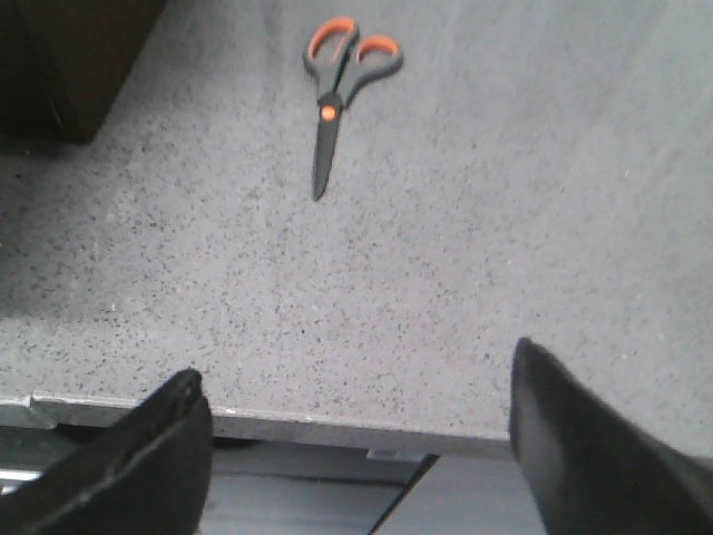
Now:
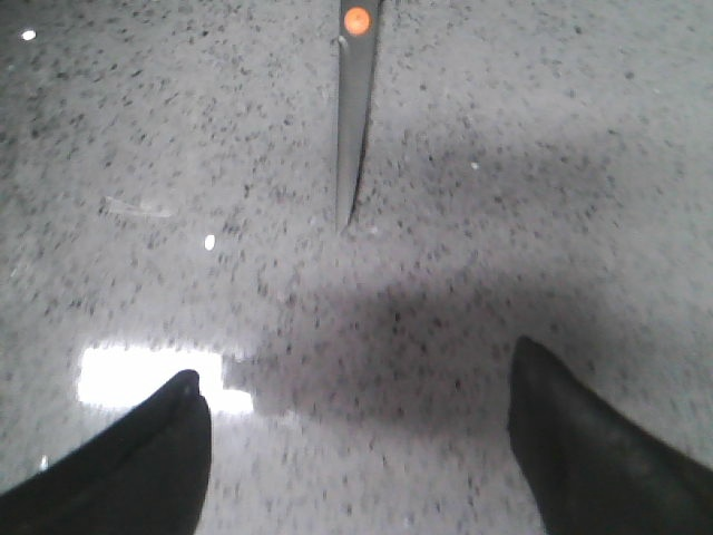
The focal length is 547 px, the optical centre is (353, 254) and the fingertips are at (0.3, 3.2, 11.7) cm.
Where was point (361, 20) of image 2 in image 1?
[330, 113]
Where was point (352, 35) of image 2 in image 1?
[325, 120]
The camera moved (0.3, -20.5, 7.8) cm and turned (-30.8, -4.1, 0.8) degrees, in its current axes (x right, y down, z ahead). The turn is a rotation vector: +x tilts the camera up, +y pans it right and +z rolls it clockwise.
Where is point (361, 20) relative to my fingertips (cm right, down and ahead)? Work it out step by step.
In image 1: (330, 113)
Lens distortion: small
With the camera's turn undone = (330, 113) rotated by (30.8, 4.1, -0.8) degrees = (364, -297)
Disparity in y = -297 − 20 = -317 px
Pixels from centre = -297 − 254 = -551 px
Depth = (focal length × move down − pixels from centre × move ahead) / disparity = (547 × (-20.5) − (-551) × 7.8) / (-317) = (-11213.5 − (-4297.8)) / (-317) = -6915.7 / (-317) = 21.8 cm
Right of the camera = (x − centre x) × depth / focal length = (361 − 353) × 21.8 / 547 = 0.3 cm
Down from the camera = (y − centre y) × depth / focal length = (20 − 254) × 21.8 / 547 = -9.3 cm
Offset = (right, down, depth) − fingertips = (0.3, -9.3, 21.8) − (0.3, 3.2, 11.7) = (0.0, -12.5, 10.1) cm
Is that point where the fingertips would close? no
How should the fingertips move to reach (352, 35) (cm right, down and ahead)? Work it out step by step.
In image 1: (325, 120)
Lens distortion: small
With the camera's turn undone = (325, 120) rotated by (30.8, 4.1, -0.8) degrees = (357, -284)
Disparity in y = -284 − 35 = -319 px
Pixels from centre = -284 − 254 = -538 px
Depth = (focal length × move down − pixels from centre × move ahead) / disparity = (547 × (-20.5) − (-538) × 7.8) / (-319) = (-11213.5 − (-4196.4)) / (-319) = -7017.1 / (-319) = 22.0 cm
Right of the camera = (x − centre x) × depth / focal length = (352 − 353) × 22.0 / 547 = 0.0 cm
Down from the camera = (y − centre y) × depth / focal length = (35 − 254) × 22.0 / 547 = -8.8 cm
Offset = (right, down, depth) − fingertips = (0.0, -8.8, 22.0) − (0.3, 3.2, 11.7) = (-0.3, -12.0, 10.3) cm
Is that point where the fingertips would close? no
